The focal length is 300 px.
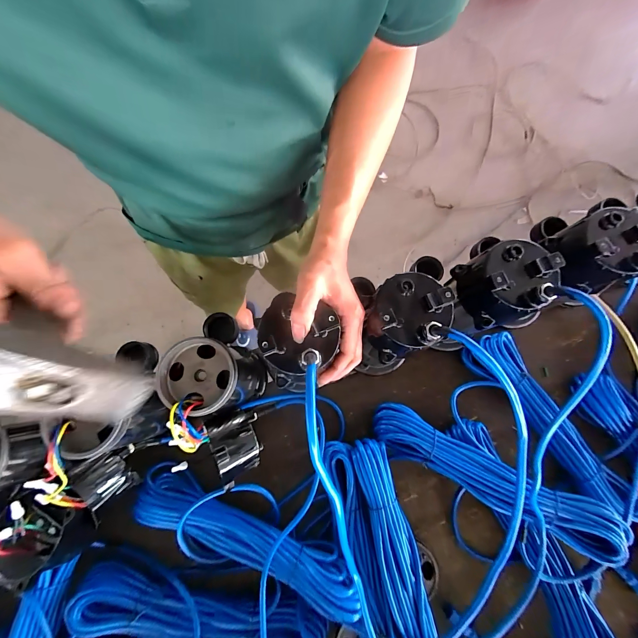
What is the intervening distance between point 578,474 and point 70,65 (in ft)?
2.498

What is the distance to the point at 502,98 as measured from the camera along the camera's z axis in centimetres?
175.4

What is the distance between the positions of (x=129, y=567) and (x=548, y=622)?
621mm

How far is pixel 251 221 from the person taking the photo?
419mm

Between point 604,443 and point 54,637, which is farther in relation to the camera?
point 604,443

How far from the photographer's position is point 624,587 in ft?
1.530

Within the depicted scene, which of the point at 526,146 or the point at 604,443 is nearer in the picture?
the point at 604,443

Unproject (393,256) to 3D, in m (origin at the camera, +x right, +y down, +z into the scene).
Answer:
(0.367, -0.310, 1.475)

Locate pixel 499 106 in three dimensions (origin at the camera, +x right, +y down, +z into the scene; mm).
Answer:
(1045, -1232, 1730)

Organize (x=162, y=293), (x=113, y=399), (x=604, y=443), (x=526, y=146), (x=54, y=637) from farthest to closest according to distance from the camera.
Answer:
(x=526, y=146) → (x=162, y=293) → (x=604, y=443) → (x=54, y=637) → (x=113, y=399)

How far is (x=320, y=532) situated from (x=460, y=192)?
5.491 feet

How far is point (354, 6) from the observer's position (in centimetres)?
23.6

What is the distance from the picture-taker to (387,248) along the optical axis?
1.484 metres

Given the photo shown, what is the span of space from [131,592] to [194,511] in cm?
13.7

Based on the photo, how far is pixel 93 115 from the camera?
0.226 meters

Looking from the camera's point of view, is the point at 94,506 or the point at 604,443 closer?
the point at 94,506

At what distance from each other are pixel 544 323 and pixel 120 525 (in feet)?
2.833

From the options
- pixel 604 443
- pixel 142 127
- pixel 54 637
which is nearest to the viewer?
pixel 142 127

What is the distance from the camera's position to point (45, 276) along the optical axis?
0.209 m

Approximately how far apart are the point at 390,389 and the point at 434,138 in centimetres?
170.6

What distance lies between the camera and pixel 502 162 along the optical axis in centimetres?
161.9

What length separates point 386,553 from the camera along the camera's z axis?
413 millimetres

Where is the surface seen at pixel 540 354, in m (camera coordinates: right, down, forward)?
(0.438, 0.071, 0.590)
